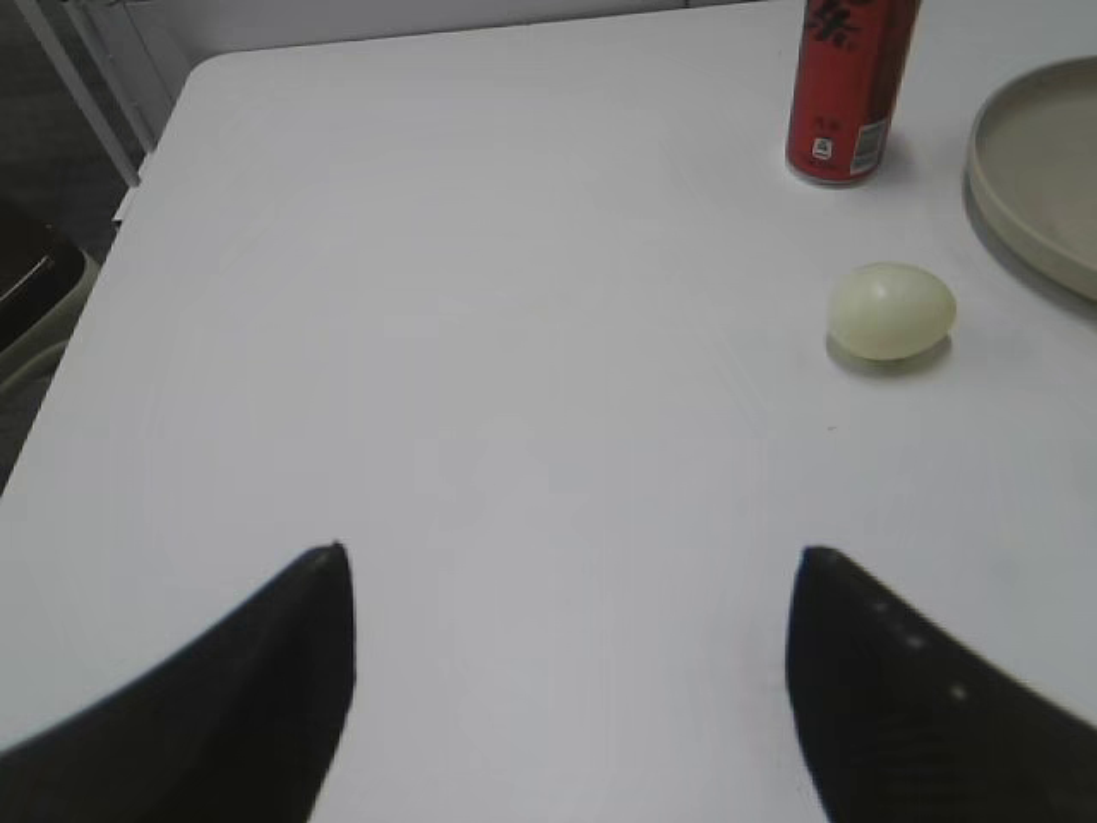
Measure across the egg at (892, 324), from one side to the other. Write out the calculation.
Physical size ≈ 4.4 cm
Edges: (892, 263), (892, 359)
Apparent size = 359 - 263 = 96 px
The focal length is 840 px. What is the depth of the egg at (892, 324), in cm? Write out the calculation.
Depth = focal length · physical size / apparent size = 840 · 4.4 / 96 = 38.5 cm
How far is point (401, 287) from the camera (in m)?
0.46
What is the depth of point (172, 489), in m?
0.39
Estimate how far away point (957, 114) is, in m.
0.52
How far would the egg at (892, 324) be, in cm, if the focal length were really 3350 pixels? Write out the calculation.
Depth = focal length · physical size / apparent size = 3350 · 4.4 / 96 = 153.5 cm
